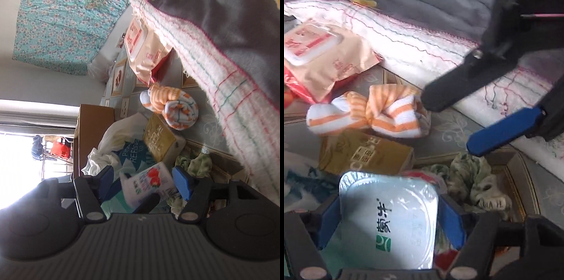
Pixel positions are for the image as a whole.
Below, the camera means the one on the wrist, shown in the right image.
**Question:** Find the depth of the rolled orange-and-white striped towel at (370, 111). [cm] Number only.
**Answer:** 24.7

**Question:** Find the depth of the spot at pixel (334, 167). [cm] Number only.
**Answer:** 21.2

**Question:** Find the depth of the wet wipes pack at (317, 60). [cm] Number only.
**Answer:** 29.3

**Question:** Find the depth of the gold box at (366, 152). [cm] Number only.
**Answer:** 22.0

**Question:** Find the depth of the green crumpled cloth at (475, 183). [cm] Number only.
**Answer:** 20.1

